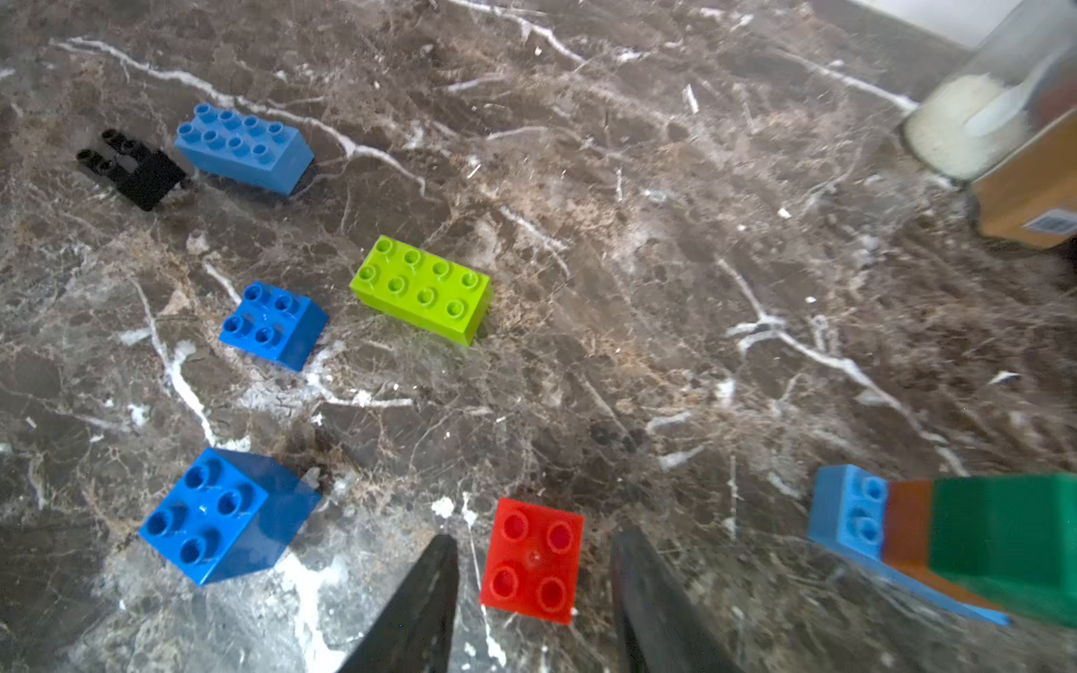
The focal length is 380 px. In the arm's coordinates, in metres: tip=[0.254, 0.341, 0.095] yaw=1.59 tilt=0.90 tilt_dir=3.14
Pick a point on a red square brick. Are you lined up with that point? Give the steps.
Red square brick: at (533, 562)
Going straight down, the gripper lands at: (535, 542)
Error right in the picture ≈ -0.001 m
Error up in the picture ≈ -0.006 m
Picture right, in the arm's axes = (cos(yaw), sin(yaw)) = (cos(1.59), sin(1.59)) = (-0.019, 1.000)
Picture up, in the arm's axes = (-sin(yaw), cos(yaw)) = (-1.000, -0.019)
Move = error right × picture right + error up × picture up = -0.001 × (-0.019, 1.000) + (-0.006) × (-1.000, -0.019) = (0.006, -0.001) m
New position = tip + move = (0.254, 0.341) + (0.006, -0.001) = (0.260, 0.340) m
Distance to move = √(0.006² + (-0.001)²) = 0.006 m
Lined up (within 0.02 m)? 0.006 < 0.02, so yes
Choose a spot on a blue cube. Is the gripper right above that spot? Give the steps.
Blue cube: at (224, 516)
Going straight down, the gripper lands at: (535, 542)
Error right in the picture ≈ -0.108 m
Error up in the picture ≈ 0.007 m
Picture right, in the arm's axes = (cos(yaw), sin(yaw)) = (cos(1.59), sin(1.59)) = (-0.019, 1.000)
Picture up, in the arm's axes = (-sin(yaw), cos(yaw)) = (-1.000, -0.019)
Move = error right × picture right + error up × picture up = -0.108 × (-0.019, 1.000) + 0.007 × (-1.000, -0.019) = (-0.005, -0.108) m
New position = tip + move = (0.254, 0.341) + (-0.005, -0.108) = (0.249, 0.233) m
Distance to move = √((-0.005)² + (-0.108)²) = 0.108 m
Lined up (within 0.02 m)? 0.108 ≥ 0.02, so no
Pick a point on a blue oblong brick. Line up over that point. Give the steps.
Blue oblong brick: at (245, 149)
Going straight down, the gripper lands at: (535, 542)
Error right in the picture ≈ -0.169 m
Error up in the picture ≈ 0.187 m
Picture right, in the arm's axes = (cos(yaw), sin(yaw)) = (cos(1.59), sin(1.59)) = (-0.019, 1.000)
Picture up, in the arm's axes = (-sin(yaw), cos(yaw)) = (-1.000, -0.019)
Move = error right × picture right + error up × picture up = -0.169 × (-0.019, 1.000) + 0.187 × (-1.000, -0.019) = (-0.184, -0.173) m
New position = tip + move = (0.254, 0.341) + (-0.184, -0.173) = (0.070, 0.168) m
Distance to move = √((-0.184)² + (-0.173)²) = 0.253 m
Lined up to begin with (within 0.02 m)? 0.253 ≥ 0.02, so no
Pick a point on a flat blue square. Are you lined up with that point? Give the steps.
Flat blue square: at (271, 322)
Going straight down, the gripper lands at: (535, 542)
Error right in the picture ≈ -0.127 m
Error up in the picture ≈ 0.086 m
Picture right, in the arm's axes = (cos(yaw), sin(yaw)) = (cos(1.59), sin(1.59)) = (-0.019, 1.000)
Picture up, in the arm's axes = (-sin(yaw), cos(yaw)) = (-1.000, -0.019)
Move = error right × picture right + error up × picture up = -0.127 × (-0.019, 1.000) + 0.086 × (-1.000, -0.019) = (-0.084, -0.129) m
New position = tip + move = (0.254, 0.341) + (-0.084, -0.129) = (0.170, 0.212) m
Distance to move = √((-0.084)² + (-0.129)²) = 0.154 m
Lined up (within 0.02 m)? 0.154 ≥ 0.02, so no
